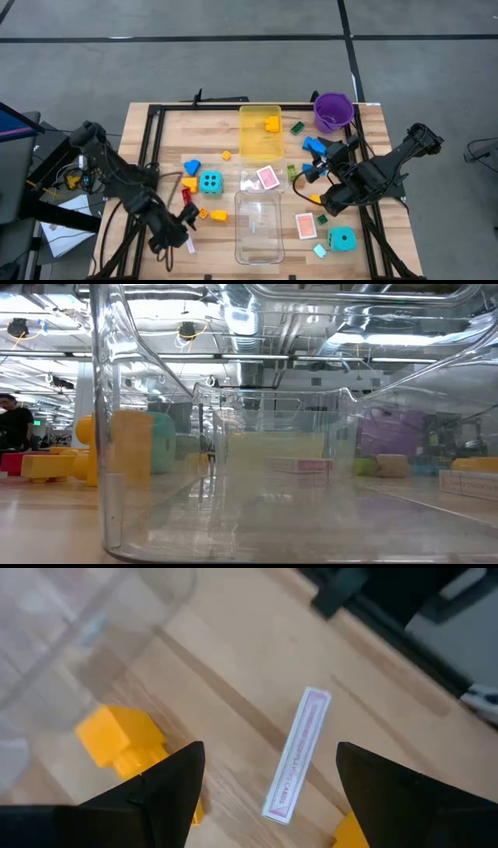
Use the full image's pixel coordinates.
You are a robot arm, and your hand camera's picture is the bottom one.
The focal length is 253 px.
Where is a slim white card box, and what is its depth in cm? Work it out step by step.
Location: (296, 754)
Endpoints: (274, 820), (319, 689)
Span in the image = sqrt((319 - 274)**2 + (820 - 689)**2) = 139 px
Physical span ~ 12.7 cm
Depth = focal length * physical span / span in the image = 253 * 12.7 / 139 = 23.1 cm
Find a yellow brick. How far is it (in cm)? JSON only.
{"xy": [121, 739], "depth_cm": 18.5}
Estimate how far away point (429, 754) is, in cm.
22.0
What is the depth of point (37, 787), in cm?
25.7
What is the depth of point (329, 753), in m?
0.23
